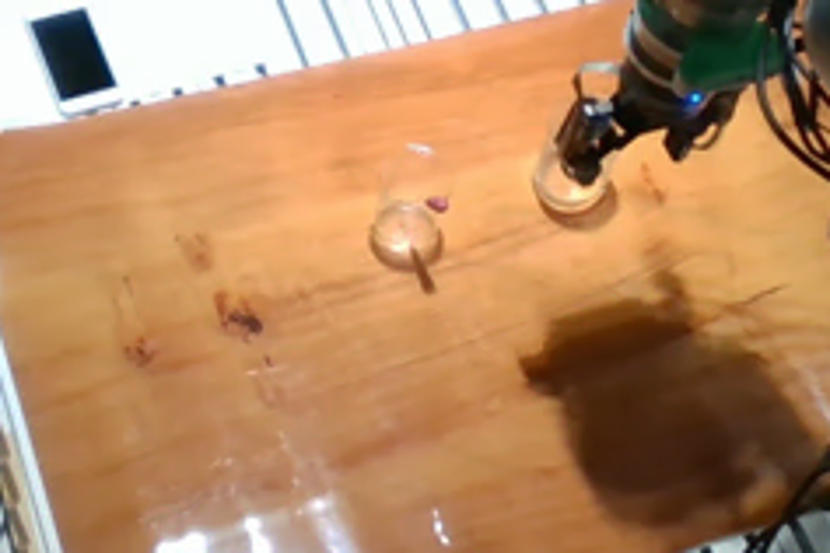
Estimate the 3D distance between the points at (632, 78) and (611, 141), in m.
0.07
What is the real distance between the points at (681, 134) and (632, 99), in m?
0.12
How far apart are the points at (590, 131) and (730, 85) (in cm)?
12.2
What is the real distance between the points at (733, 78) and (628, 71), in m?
0.10
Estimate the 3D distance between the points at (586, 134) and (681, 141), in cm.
12.9
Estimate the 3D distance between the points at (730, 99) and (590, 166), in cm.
12.3
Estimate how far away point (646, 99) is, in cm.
121.2
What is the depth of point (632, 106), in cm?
123.5
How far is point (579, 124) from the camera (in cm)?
125.3
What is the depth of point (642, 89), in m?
1.21
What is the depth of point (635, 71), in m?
1.20
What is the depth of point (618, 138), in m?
1.26
